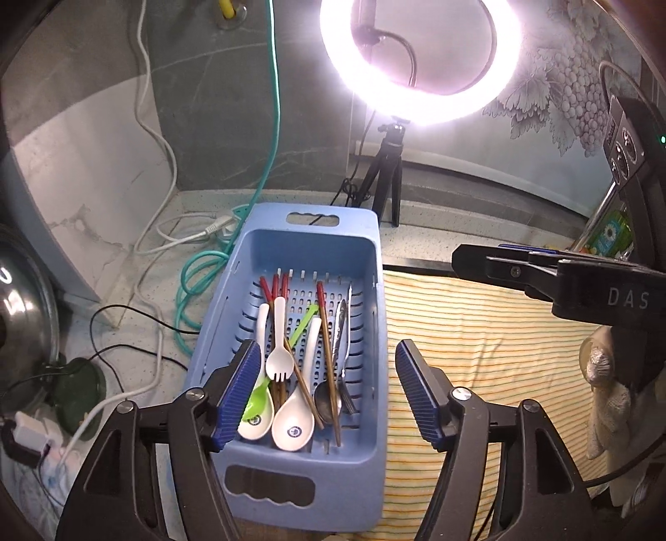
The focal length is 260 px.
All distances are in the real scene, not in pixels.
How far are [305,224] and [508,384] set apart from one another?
1.145 ft

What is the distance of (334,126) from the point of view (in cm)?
36.6

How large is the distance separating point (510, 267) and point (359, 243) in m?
0.25

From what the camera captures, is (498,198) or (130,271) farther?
(498,198)

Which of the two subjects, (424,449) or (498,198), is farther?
(498,198)

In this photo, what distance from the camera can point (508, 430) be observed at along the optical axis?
57 mm

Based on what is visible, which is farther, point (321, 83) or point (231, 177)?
point (231, 177)

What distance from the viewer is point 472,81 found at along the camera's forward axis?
233mm

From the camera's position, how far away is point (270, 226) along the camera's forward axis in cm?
33.4

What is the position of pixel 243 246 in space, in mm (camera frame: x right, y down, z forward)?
(-111, -39, 317)

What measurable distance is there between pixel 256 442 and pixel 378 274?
0.23 meters

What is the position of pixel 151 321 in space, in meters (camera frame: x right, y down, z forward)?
(-0.270, 0.069, 0.318)

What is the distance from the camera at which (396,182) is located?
1.278 feet

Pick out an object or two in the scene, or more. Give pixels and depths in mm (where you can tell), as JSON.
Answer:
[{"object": "metal spoon", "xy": [327, 402], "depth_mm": 251}, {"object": "white spork", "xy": [277, 362], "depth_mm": 272}, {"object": "black tripod", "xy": [387, 183], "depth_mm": 358}, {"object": "teal hose", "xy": [277, 125], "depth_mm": 270}, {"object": "green spoon", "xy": [256, 400]}, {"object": "yellow striped cloth", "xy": [479, 354], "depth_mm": 273}]

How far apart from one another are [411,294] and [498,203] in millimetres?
316

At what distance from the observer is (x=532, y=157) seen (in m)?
0.39

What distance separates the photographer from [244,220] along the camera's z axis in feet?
1.24

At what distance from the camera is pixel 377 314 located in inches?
10.04
